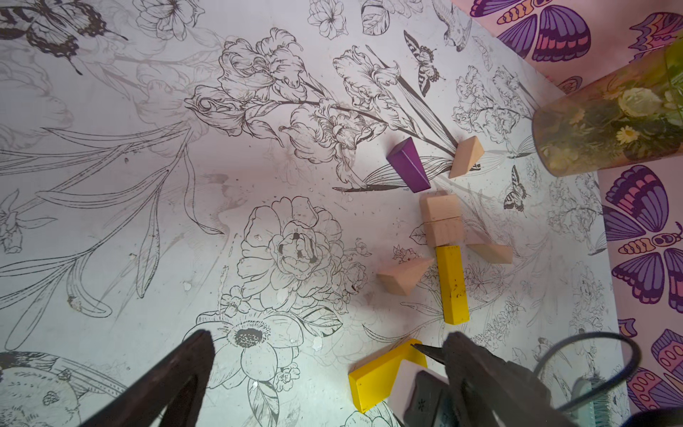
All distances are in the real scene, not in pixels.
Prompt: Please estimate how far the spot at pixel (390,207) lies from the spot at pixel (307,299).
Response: Estimated: 5.6 inches.

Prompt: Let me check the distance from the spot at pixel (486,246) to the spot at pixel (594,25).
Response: Somewhere around 20.3 inches.

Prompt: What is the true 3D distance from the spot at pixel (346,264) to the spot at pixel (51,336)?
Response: roughly 8.9 inches

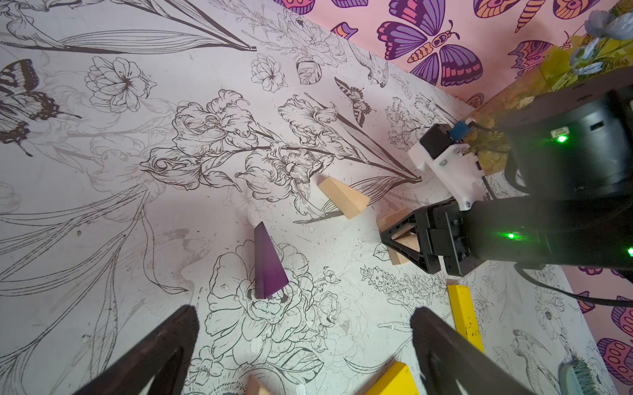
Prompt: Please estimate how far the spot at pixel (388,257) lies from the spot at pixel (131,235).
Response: Estimated: 11.3 inches.

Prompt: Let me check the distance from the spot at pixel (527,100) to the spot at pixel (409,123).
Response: Somewhere around 8.5 inches.

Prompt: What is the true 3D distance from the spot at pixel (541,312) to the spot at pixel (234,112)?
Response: roughly 25.6 inches

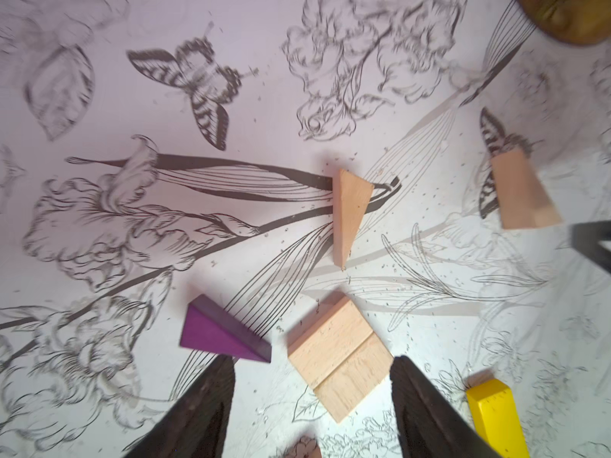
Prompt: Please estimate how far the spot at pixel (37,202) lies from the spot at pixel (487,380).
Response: Estimated: 14.4 inches.

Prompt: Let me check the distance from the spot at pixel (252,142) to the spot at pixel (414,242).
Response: Somewhere around 6.0 inches.

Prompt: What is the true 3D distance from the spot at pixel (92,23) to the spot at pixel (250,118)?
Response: roughly 5.2 inches

